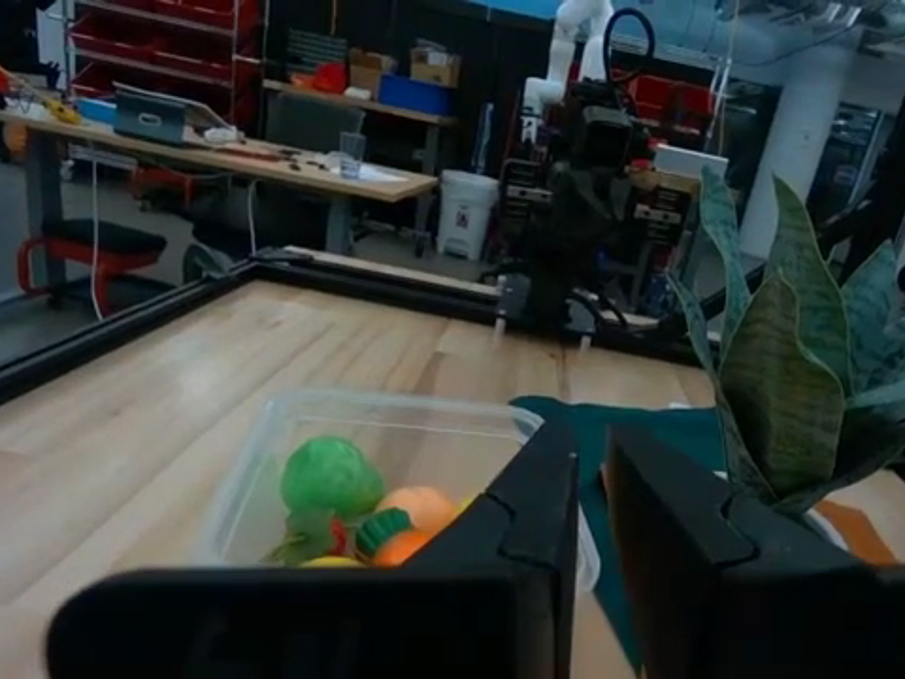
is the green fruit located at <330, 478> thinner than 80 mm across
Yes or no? yes
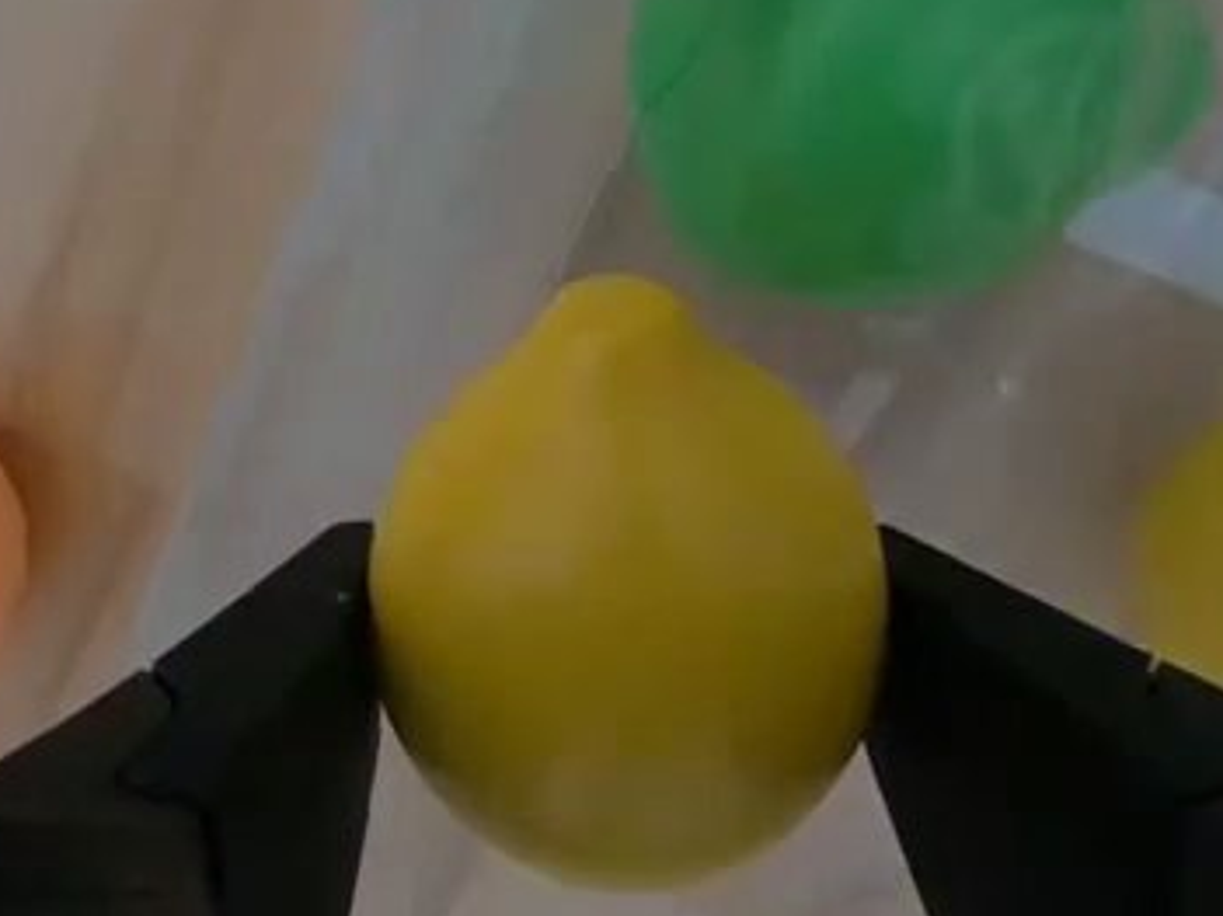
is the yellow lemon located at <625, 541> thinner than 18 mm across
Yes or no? no
